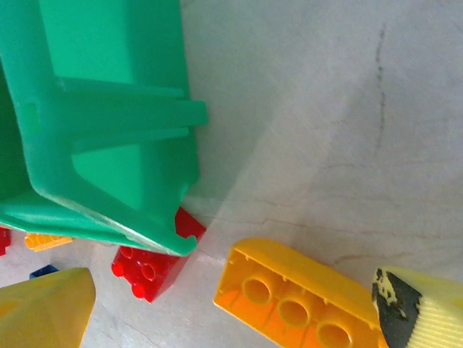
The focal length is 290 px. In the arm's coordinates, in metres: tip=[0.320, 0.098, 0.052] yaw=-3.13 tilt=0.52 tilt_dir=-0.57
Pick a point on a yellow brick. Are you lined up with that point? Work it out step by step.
Yellow brick: pixel (289, 297)
Going straight down, the gripper lands at: (256, 254)
Gap right in the image ≈ 0.014 m
Gap up in the image ≈ -0.014 m
Image right, in the arm's axes = (cos(yaw), sin(yaw)) = (cos(-3.13), sin(-3.13)) = (-1.000, -0.012)
Image up, in the arm's axes = (-sin(yaw), cos(yaw)) = (0.012, -1.000)
Move = gap right × image right + gap up × image up = 0.014 × (-1.000, -0.012) + (-0.014) × (0.012, -1.000) = (-0.014, 0.014) m
Goal = tip + move = (0.320, 0.098) + (-0.014, 0.014) = (0.306, 0.112) m
Length of the move = √((-0.014)² + 0.014²) = 0.01980 m
Lined up (within 0.02 m)? 0.01980 < 0.02, so yes
